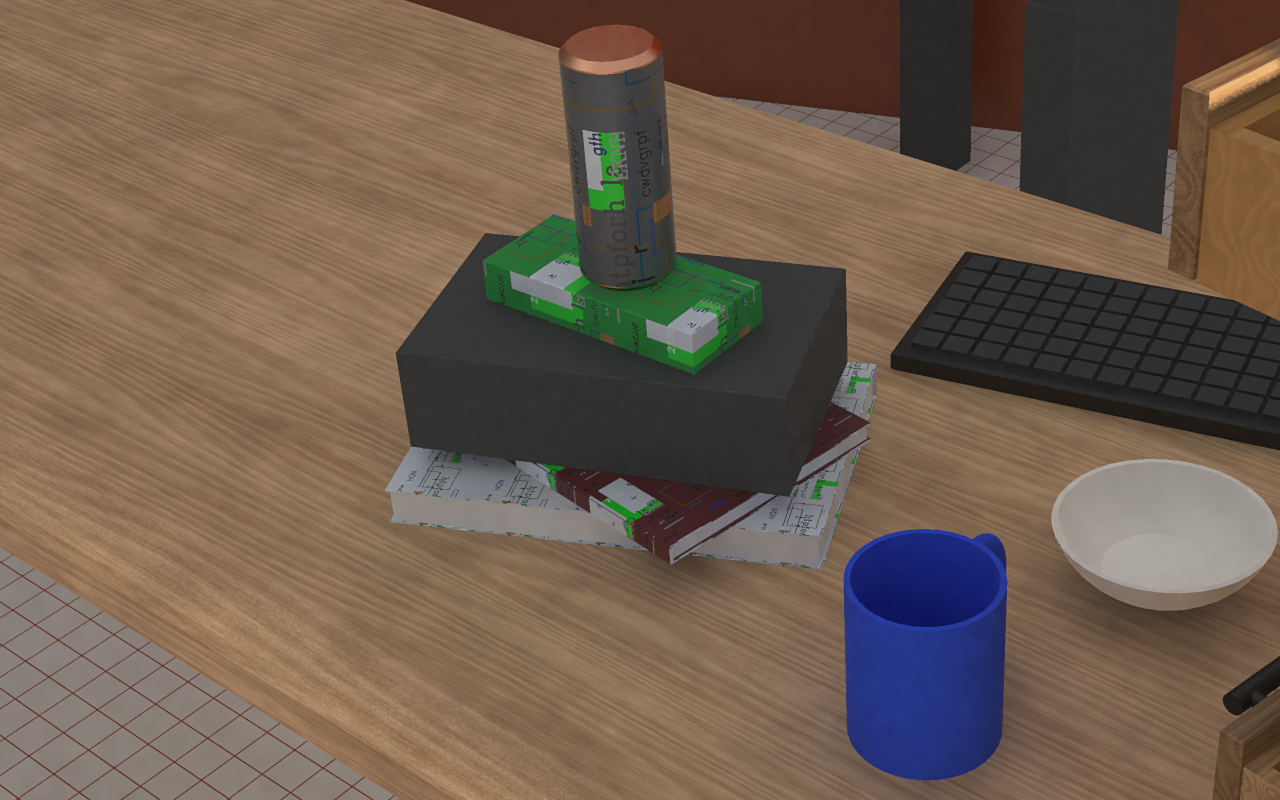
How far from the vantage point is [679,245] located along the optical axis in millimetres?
1411

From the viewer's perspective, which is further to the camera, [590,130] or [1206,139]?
[590,130]

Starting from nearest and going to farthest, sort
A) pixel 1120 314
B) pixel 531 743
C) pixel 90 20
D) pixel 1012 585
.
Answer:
1. pixel 531 743
2. pixel 1012 585
3. pixel 1120 314
4. pixel 90 20

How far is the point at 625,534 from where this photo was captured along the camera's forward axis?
111.2 cm

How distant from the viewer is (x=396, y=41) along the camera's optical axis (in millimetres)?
1725

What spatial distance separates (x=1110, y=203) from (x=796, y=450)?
158.5cm

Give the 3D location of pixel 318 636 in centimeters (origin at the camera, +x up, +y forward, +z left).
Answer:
(-12.4, 109.8, 16.8)

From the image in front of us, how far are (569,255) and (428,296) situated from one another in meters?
0.24

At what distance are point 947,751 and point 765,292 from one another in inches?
11.95

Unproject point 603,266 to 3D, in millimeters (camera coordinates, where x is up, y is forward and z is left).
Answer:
(71, 1114, 19)

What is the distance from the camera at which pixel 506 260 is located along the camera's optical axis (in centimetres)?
116.1

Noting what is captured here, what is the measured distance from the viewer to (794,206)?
4.740 ft

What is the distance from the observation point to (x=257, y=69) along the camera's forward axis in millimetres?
1698

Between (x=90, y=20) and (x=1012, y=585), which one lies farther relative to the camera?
(x=90, y=20)

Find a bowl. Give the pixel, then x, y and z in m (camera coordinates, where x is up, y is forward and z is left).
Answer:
[1163,532], at (-0.070, 1.111, -0.278)

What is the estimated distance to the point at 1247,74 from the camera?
2.440ft

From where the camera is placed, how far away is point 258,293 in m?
1.40

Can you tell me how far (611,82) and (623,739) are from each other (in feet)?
1.07
